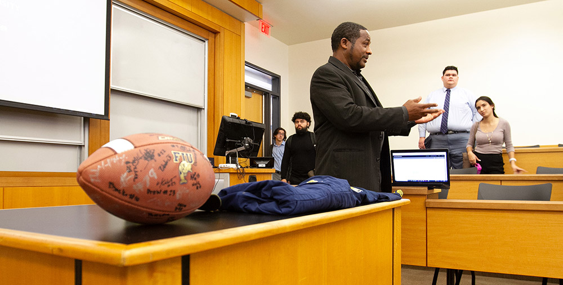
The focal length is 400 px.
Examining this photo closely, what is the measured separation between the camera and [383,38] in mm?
7352

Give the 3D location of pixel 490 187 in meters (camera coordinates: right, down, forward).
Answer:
(1.35, 0.29, 2.59)

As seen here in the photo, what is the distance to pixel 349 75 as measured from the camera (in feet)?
5.94

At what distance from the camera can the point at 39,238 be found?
51 cm

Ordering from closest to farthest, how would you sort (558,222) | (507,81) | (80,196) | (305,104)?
(558,222)
(80,196)
(507,81)
(305,104)

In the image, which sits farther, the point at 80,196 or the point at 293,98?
the point at 293,98

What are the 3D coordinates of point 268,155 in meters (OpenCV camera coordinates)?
(-0.24, 0.24, 7.48)

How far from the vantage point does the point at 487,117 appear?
13.6 feet

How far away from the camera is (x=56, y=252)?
47 centimetres

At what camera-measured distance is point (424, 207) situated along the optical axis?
196 cm

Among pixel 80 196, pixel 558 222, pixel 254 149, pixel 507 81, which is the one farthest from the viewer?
pixel 507 81

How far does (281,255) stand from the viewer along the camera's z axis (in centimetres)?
69

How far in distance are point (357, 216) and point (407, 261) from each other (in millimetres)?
1154

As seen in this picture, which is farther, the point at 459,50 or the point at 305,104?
the point at 305,104

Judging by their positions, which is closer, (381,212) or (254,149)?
(381,212)

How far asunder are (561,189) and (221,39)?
411 centimetres

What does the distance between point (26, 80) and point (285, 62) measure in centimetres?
557

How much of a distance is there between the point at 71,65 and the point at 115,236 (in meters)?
3.37

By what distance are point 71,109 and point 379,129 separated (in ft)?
9.25

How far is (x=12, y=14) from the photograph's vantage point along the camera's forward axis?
301 cm

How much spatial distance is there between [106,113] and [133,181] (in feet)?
11.3

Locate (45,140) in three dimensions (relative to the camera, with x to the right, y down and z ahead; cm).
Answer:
(-196, -2, 331)

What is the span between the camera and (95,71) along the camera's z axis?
361 centimetres
